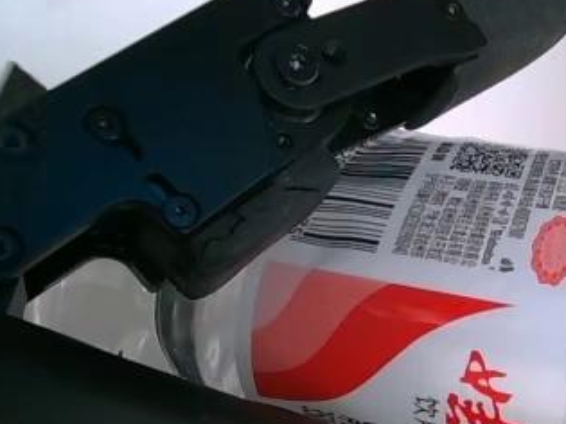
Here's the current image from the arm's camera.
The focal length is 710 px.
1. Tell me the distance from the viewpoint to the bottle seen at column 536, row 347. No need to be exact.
9 cm.
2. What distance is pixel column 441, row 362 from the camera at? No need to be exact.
9 cm.
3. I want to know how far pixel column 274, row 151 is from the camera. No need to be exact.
8 cm.
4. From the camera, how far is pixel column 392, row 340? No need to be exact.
9 cm.
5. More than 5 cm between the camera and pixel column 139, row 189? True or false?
True.
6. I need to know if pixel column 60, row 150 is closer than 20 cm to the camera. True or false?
True.
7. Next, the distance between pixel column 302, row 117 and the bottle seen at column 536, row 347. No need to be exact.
4 cm.
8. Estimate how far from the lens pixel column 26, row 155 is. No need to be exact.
8 cm.
